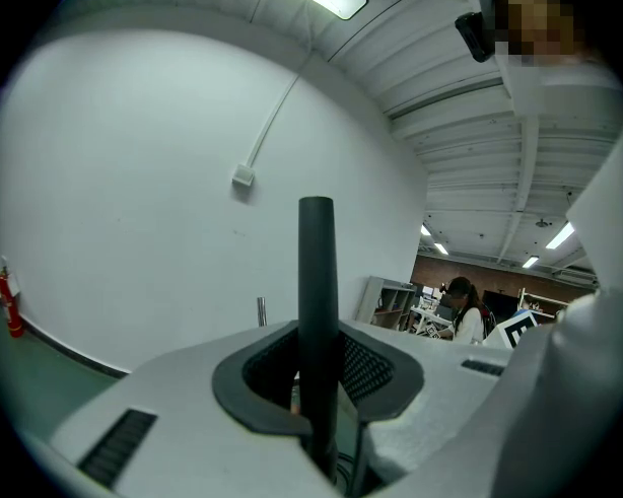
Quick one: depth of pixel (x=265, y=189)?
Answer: 0.745 metres.
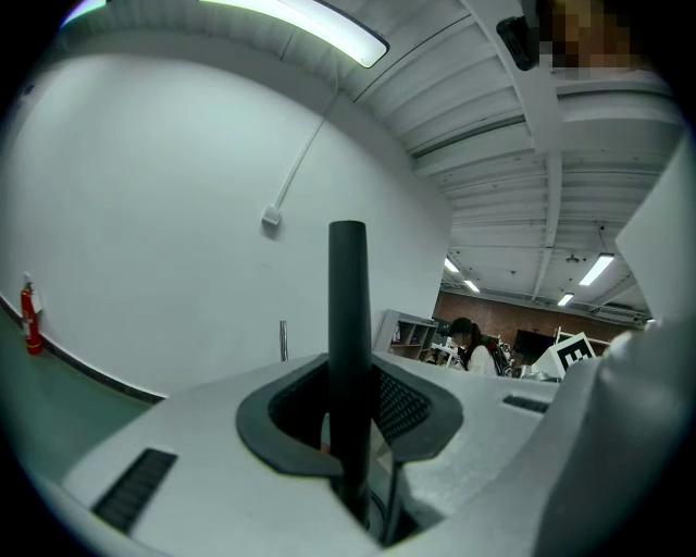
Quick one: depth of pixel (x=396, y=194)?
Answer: 1.384 metres.
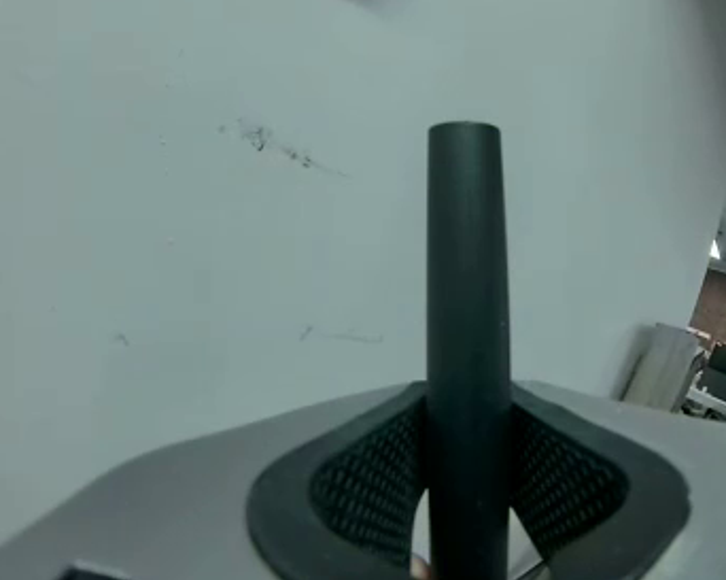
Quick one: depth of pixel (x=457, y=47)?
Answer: 0.264 metres.
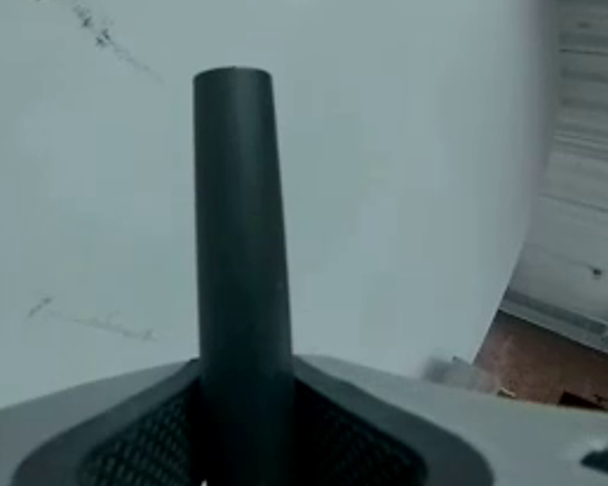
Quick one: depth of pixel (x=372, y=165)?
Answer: 0.388 metres.
